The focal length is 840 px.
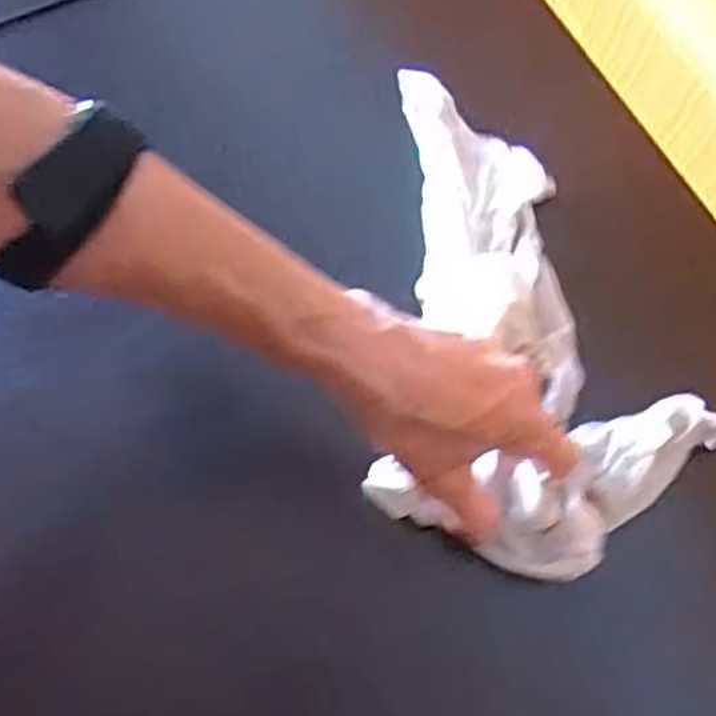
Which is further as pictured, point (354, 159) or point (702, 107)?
point (354, 159)

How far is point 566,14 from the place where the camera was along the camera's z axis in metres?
0.575

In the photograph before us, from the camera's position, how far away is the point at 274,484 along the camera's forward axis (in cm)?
58.3

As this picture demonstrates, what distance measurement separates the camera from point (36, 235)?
0.287m

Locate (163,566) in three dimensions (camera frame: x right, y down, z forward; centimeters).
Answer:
(-14.0, 15.0, 60.5)

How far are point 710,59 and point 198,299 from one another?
343 mm

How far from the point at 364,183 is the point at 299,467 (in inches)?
10.59

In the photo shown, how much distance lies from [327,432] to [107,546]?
18.2cm

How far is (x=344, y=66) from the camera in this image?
0.657 meters

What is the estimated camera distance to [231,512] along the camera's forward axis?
1.940ft

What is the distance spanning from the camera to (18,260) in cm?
29.5

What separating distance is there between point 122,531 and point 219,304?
1.085 feet

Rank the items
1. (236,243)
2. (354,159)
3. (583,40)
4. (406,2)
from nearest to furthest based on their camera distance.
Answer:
(236,243), (583,40), (406,2), (354,159)

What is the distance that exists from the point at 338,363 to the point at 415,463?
0.221 feet

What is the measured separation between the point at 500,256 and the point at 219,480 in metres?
0.253

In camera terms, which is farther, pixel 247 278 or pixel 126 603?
pixel 126 603

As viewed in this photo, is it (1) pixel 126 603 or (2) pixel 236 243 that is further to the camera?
(1) pixel 126 603

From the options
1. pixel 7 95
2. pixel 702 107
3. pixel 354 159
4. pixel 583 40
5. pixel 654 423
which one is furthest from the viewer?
pixel 354 159

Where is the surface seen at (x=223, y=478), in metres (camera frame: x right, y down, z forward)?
(-0.093, 0.083, 0.582)

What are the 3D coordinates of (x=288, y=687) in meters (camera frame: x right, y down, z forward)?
(-0.051, 0.241, 0.616)

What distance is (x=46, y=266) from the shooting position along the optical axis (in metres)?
0.298

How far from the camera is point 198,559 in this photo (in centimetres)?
60.3

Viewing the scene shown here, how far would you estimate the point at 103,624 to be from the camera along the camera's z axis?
24.33 inches
